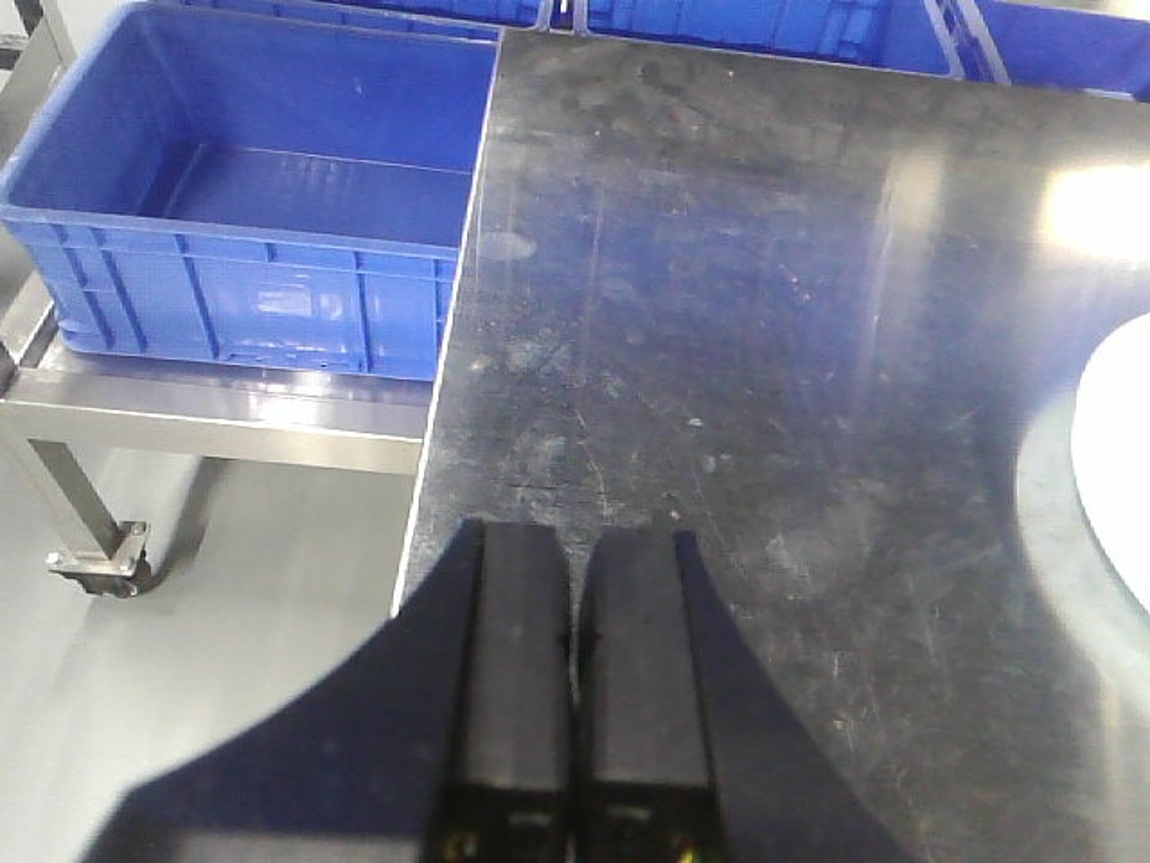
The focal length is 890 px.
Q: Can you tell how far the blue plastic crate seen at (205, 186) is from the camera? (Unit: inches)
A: 38.6
